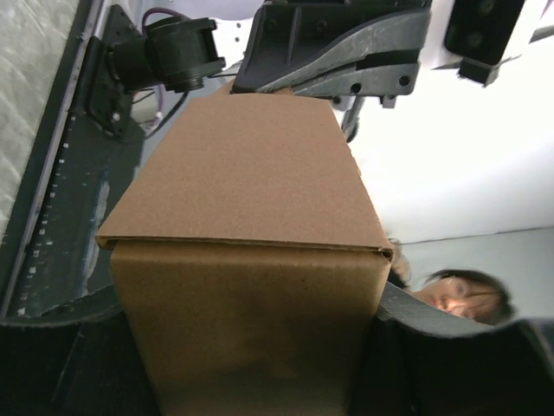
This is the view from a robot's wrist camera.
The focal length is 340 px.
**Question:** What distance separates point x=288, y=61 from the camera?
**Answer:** 7.1 inches.

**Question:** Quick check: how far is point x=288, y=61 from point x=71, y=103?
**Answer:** 13.3 inches.

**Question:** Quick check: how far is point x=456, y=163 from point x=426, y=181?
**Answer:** 6.5 inches.

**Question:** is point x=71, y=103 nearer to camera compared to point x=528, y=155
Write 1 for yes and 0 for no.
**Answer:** 1

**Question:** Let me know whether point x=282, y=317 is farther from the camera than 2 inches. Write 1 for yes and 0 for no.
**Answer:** 1

